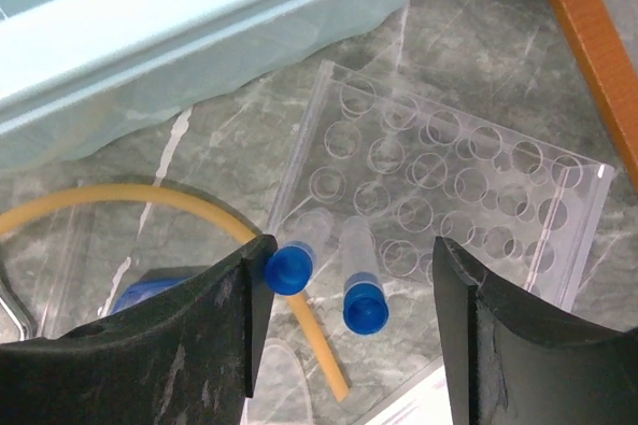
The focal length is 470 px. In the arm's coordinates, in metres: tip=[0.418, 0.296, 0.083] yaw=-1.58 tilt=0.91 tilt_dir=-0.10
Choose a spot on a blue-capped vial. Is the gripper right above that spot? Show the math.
Blue-capped vial: at (292, 263)
Spot straight below the gripper: (343, 236)
Offset right in the picture ~ -0.018 m
Offset up in the picture ~ -0.003 m
Picture right, in the arm's axes = (cos(yaw), sin(yaw)) = (cos(-1.58), sin(-1.58)) = (-0.009, -1.000)
Picture up, in the arm's axes = (-sin(yaw), cos(yaw)) = (1.000, -0.009)
Move = offset right * picture right + offset up * picture up = -0.018 * (-0.009, -1.000) + (-0.003) * (1.000, -0.009) = (-0.003, 0.018) m
New position = tip + move = (0.418, 0.296) + (-0.003, 0.018) = (0.415, 0.314) m
Length of the move = sqrt((-0.003)**2 + 0.018**2) = 0.018 m
Lined up (within 0.02 m)? 0.018 < 0.02, so yes
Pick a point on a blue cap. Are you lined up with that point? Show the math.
Blue cap: at (365, 300)
Spot straight below the gripper: (343, 236)
Offset right in the picture ~ 0.002 m
Offset up in the picture ~ -0.014 m
Picture right, in the arm's axes = (cos(yaw), sin(yaw)) = (cos(-1.58), sin(-1.58)) = (-0.009, -1.000)
Picture up, in the arm's axes = (-sin(yaw), cos(yaw)) = (1.000, -0.009)
Move = offset right * picture right + offset up * picture up = 0.002 * (-0.009, -1.000) + (-0.014) * (1.000, -0.009) = (-0.014, -0.002) m
New position = tip + move = (0.418, 0.296) + (-0.014, -0.002) = (0.404, 0.294) m
Length of the move = sqrt((-0.014)**2 + (-0.002)**2) = 0.014 m
Lined up (within 0.02 m)? 0.014 < 0.02, so yes
